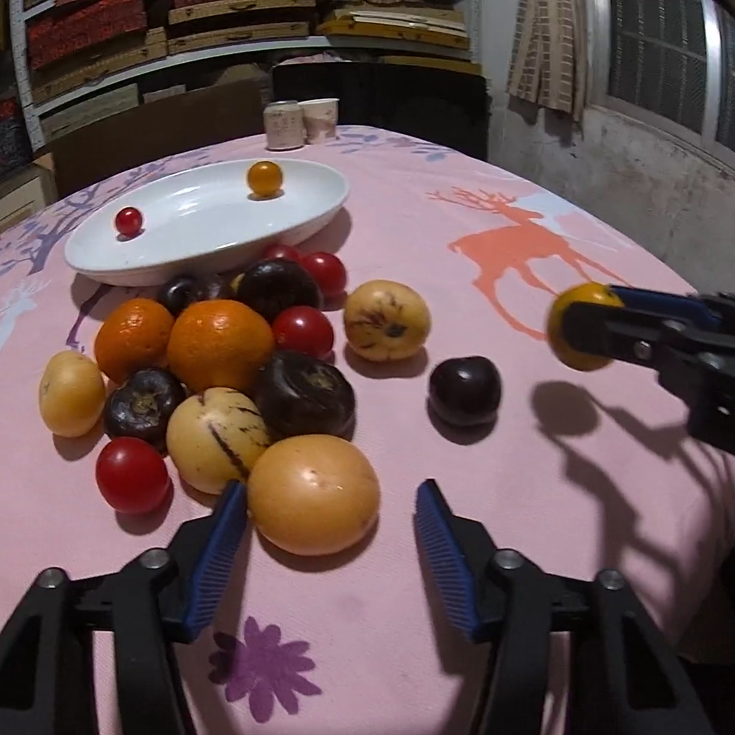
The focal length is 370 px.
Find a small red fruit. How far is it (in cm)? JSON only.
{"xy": [301, 329], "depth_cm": 16.3}
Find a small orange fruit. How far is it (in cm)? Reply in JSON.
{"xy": [221, 343], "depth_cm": 14.0}
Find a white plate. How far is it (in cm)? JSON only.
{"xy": [204, 218], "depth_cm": 30.7}
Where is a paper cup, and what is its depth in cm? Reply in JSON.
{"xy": [321, 112], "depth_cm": 49.6}
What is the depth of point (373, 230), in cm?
28.4
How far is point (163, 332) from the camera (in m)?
0.17
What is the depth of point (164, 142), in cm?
101.7
